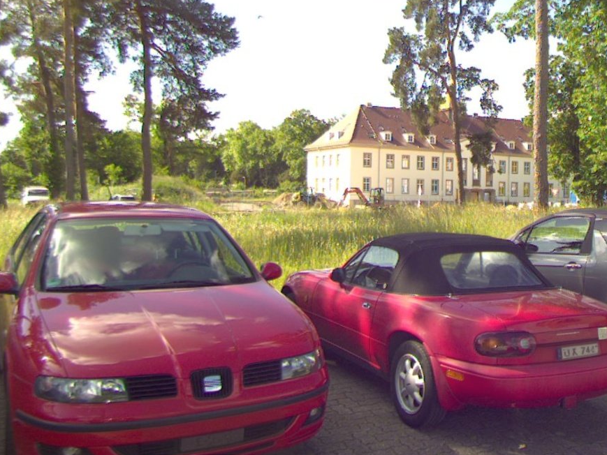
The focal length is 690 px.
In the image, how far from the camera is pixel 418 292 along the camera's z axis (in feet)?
15.9

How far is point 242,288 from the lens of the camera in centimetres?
442

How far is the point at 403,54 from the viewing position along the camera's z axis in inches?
2190

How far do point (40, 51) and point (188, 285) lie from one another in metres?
54.3

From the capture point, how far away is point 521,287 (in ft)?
15.8

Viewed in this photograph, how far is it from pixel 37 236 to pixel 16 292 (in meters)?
0.52

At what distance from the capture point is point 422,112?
185ft

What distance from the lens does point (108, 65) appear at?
48.6 metres

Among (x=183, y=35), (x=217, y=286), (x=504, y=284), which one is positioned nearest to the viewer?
(x=217, y=286)

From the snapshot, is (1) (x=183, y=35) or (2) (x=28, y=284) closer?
(2) (x=28, y=284)

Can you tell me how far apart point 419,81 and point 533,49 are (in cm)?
3535

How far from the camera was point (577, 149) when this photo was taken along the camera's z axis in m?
68.6

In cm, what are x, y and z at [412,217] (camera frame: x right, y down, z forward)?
(253, -23, 1578)

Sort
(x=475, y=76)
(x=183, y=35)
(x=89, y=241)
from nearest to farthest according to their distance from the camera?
(x=89, y=241)
(x=183, y=35)
(x=475, y=76)

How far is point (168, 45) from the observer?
4734cm

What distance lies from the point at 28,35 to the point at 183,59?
9740 millimetres

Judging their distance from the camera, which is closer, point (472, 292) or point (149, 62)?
point (472, 292)

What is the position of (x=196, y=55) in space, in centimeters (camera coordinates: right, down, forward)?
(-735, -1169, 4975)

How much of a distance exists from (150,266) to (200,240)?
44cm

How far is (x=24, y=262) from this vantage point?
181 inches

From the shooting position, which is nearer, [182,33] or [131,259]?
[131,259]

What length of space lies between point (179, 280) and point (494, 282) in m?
2.22

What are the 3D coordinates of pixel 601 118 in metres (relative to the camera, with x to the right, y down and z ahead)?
(19.87, -6.95, 43.37)
